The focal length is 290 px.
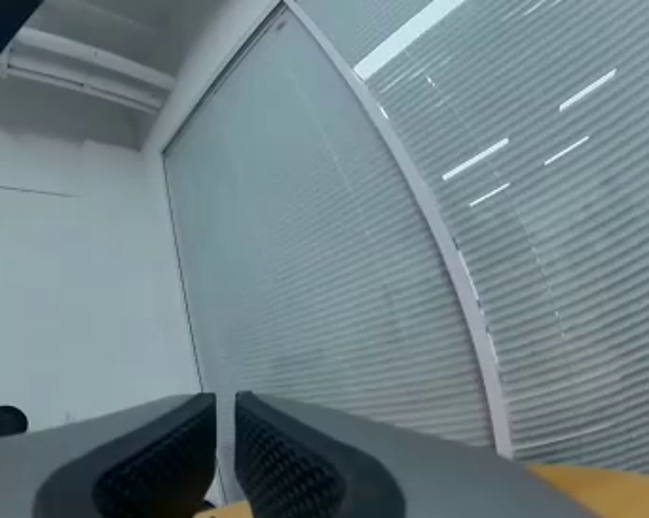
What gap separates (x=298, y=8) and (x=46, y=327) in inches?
69.29

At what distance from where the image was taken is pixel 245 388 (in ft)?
3.35

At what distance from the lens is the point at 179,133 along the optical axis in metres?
1.41

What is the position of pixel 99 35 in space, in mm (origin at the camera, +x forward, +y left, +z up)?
(1286, 1440, 1660)

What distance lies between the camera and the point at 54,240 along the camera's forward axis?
1.00 metres

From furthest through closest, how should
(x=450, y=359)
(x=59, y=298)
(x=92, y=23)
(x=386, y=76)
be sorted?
(x=92, y=23), (x=59, y=298), (x=386, y=76), (x=450, y=359)

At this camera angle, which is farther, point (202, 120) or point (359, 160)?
point (202, 120)

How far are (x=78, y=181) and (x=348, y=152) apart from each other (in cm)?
152.5

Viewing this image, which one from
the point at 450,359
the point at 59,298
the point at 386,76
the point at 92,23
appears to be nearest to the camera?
the point at 450,359

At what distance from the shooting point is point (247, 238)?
1.06 meters

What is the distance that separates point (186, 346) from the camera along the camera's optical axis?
122.0 centimetres

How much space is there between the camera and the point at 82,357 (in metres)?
0.95

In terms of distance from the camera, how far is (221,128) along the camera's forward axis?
1.19m

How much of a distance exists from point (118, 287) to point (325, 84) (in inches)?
52.68

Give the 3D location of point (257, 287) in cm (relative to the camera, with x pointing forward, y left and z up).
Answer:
(102.2, 23.8, -10.5)

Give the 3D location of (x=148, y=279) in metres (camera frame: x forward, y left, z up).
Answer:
(1.374, 0.952, -0.123)

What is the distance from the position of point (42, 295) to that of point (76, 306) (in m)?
0.18

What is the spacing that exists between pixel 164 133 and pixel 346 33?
1246mm

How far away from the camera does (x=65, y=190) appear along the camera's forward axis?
113.1cm

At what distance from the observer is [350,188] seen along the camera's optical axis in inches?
33.21

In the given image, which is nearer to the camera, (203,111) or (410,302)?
(410,302)

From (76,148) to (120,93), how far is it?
1.516 ft

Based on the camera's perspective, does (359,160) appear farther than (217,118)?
No
